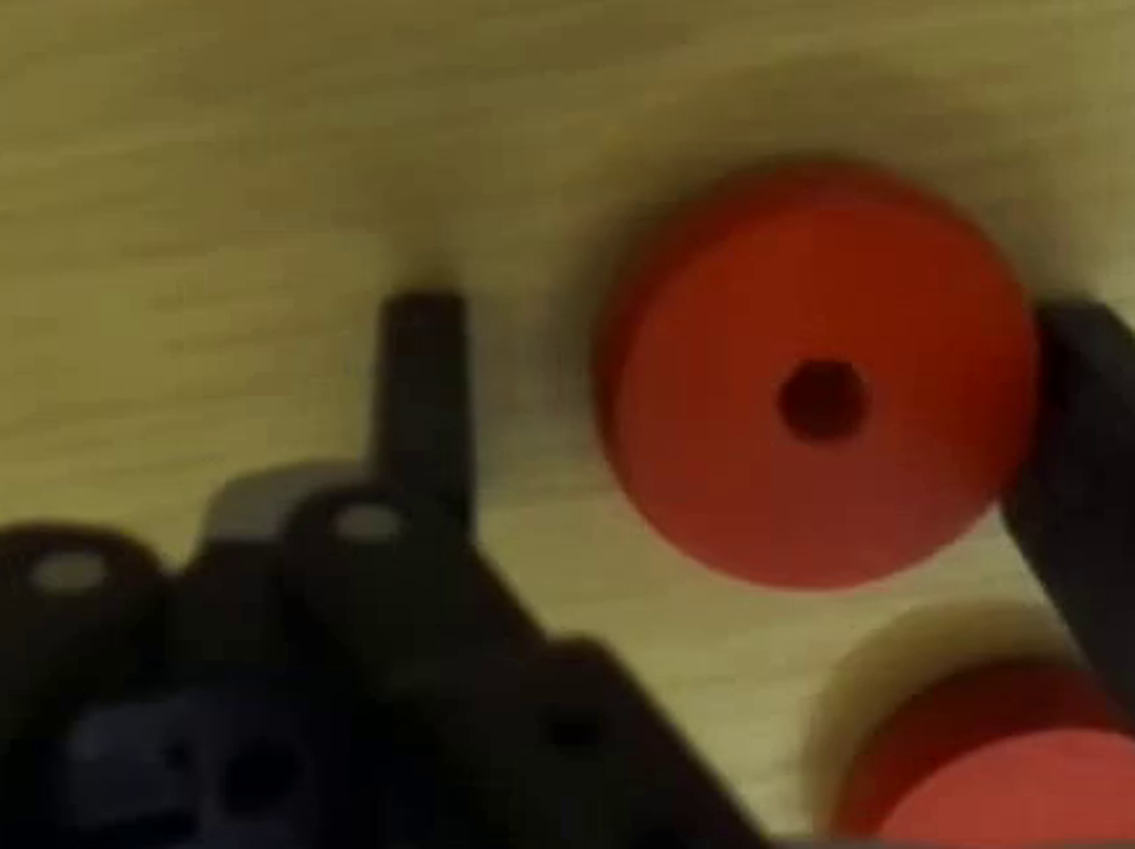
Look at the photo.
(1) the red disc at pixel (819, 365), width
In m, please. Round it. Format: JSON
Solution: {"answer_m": 0.03}
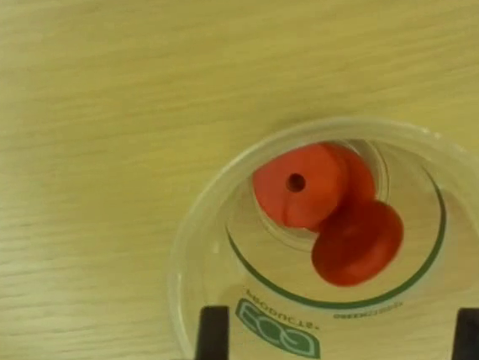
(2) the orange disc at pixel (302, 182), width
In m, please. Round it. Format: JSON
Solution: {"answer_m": 0.04}
